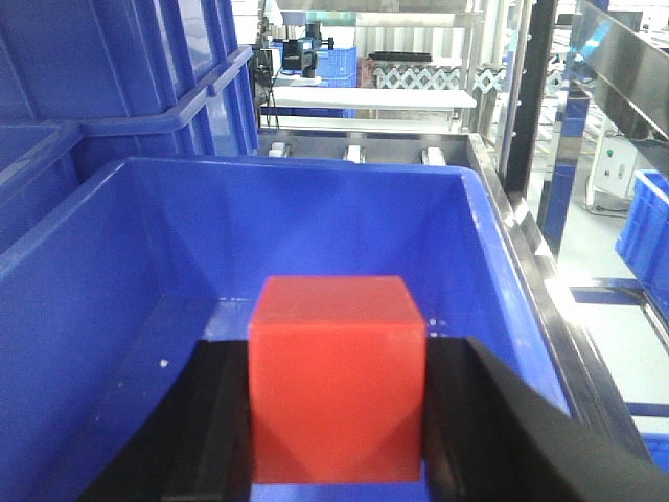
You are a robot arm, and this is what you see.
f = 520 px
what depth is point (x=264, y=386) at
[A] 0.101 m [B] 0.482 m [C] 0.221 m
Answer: [A]
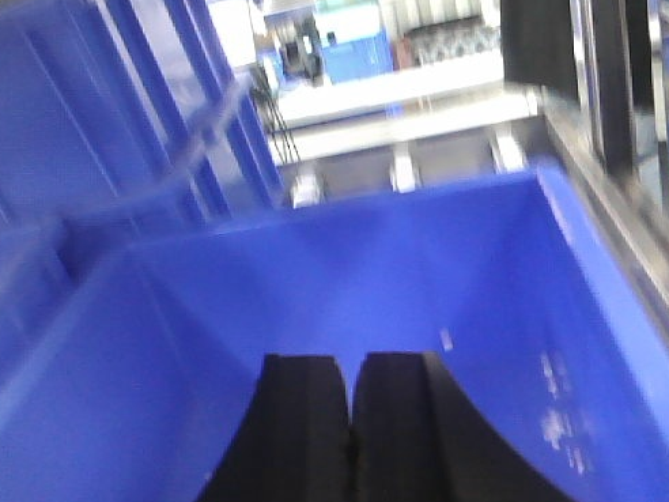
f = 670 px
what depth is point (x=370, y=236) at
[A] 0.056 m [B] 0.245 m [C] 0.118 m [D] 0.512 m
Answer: [D]
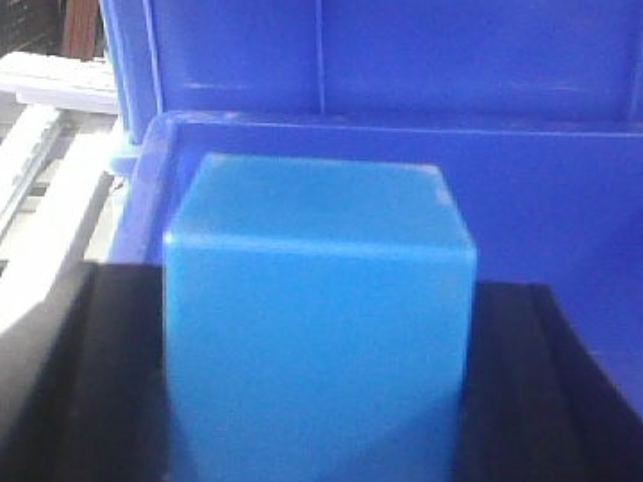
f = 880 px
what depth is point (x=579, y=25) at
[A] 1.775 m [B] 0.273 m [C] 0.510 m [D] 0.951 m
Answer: [C]
